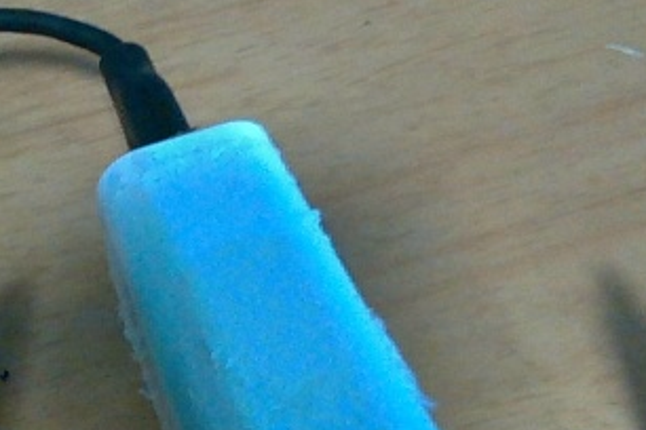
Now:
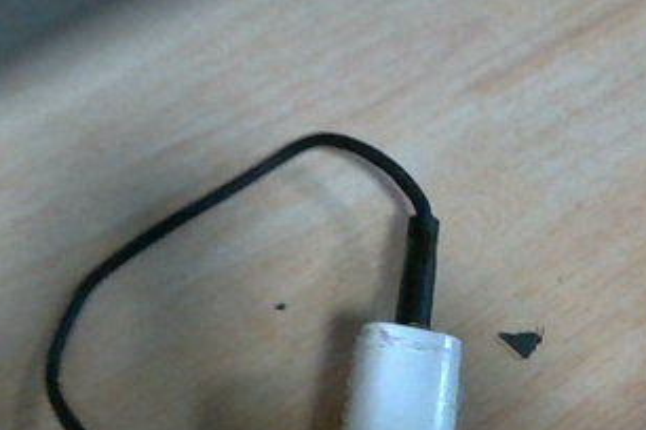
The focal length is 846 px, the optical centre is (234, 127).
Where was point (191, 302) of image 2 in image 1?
out of view
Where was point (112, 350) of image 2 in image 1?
out of view
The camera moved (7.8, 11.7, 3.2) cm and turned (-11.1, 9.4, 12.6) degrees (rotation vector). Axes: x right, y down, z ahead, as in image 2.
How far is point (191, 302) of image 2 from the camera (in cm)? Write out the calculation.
In image 1: out of view, so can't triangulate
Depth by eye ≈ 23.2 cm
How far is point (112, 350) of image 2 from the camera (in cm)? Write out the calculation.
In image 1: out of view, so can't triangulate
Depth by eye ≈ 22.5 cm
